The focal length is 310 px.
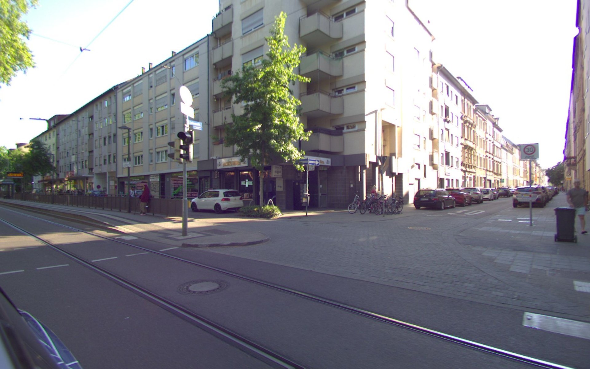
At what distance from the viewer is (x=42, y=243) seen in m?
8.82

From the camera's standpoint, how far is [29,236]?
1011cm

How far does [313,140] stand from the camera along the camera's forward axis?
2096 centimetres

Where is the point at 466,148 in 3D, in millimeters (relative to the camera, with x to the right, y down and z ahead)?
(25519, -4901, 44461)

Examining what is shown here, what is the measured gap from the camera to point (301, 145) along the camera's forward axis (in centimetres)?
2167

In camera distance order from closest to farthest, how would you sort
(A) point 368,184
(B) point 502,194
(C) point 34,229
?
(C) point 34,229, (A) point 368,184, (B) point 502,194

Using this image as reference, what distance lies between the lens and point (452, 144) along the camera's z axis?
1546 inches

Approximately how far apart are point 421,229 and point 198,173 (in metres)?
22.4

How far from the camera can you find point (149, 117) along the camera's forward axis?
35450 mm

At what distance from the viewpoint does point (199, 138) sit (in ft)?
92.9

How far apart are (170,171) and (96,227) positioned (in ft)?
66.2

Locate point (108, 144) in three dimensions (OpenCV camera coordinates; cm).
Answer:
(-2652, -558, 4480)

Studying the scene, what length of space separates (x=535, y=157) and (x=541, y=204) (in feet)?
44.1

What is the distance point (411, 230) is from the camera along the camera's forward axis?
1080 centimetres

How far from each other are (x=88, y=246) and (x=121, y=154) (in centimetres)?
3707

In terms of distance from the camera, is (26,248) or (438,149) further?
(438,149)

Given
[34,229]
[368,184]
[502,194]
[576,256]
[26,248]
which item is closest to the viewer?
[576,256]

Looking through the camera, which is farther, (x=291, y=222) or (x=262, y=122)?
(x=262, y=122)

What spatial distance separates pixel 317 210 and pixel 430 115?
1955 centimetres

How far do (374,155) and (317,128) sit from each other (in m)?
4.67

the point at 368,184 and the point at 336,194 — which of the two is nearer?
the point at 336,194

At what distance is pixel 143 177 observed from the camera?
120 ft

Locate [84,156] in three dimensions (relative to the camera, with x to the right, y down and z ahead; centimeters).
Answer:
(-3500, -436, 5222)
